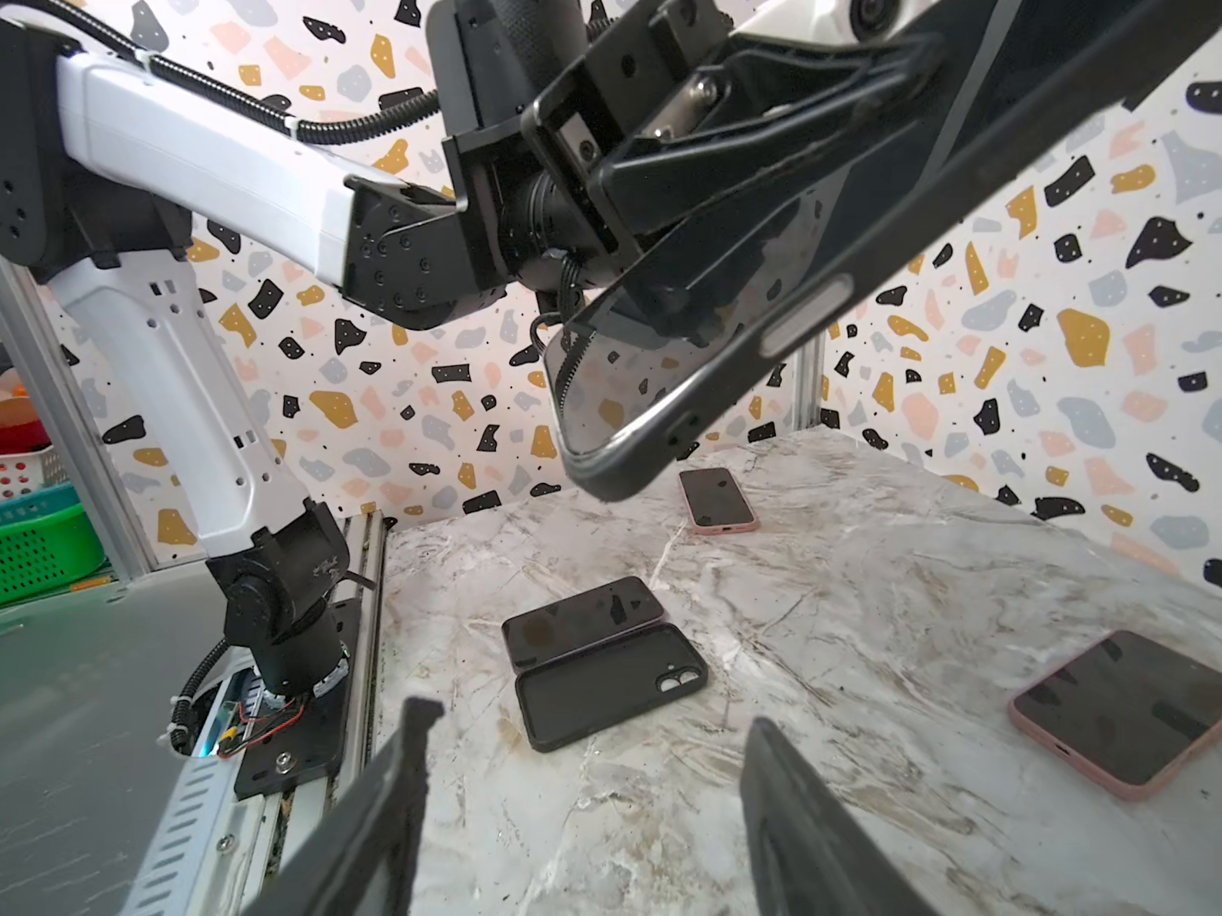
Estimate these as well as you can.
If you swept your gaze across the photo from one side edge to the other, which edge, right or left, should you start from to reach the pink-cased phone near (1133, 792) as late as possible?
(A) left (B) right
A
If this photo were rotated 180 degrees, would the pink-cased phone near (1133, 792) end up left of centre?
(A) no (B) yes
B
